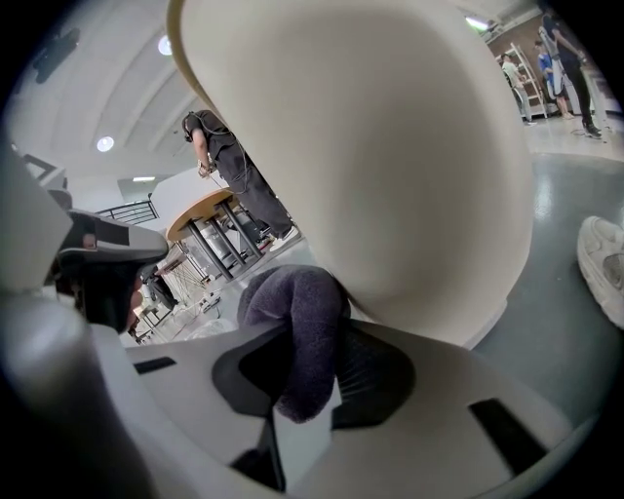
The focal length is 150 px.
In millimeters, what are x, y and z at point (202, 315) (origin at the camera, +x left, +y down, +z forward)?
(819, 520, 874)

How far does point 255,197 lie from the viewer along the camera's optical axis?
1.15 m

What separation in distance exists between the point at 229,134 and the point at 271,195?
63.9cm

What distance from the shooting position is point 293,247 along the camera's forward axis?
3.561 ft

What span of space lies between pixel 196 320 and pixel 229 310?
516 mm

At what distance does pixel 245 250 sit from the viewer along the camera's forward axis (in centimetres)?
213.8

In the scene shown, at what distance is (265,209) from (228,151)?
1.915 ft

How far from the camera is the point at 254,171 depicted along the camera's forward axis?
1.13 m

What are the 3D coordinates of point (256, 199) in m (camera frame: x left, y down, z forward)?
(0.470, -0.384, 1.155)

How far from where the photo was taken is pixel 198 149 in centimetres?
88.6

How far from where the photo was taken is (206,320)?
0.73 meters

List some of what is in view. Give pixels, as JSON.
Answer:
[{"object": "curved beige wall", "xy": [390, 147]}, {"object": "dark purple cloth", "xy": [297, 332]}]

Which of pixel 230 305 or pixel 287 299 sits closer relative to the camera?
pixel 287 299

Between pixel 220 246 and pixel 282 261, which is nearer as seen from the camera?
pixel 282 261

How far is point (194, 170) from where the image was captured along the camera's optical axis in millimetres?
3255

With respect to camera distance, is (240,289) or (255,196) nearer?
(240,289)

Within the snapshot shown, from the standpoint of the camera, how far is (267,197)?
1.19 meters

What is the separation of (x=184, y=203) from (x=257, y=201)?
419.3cm
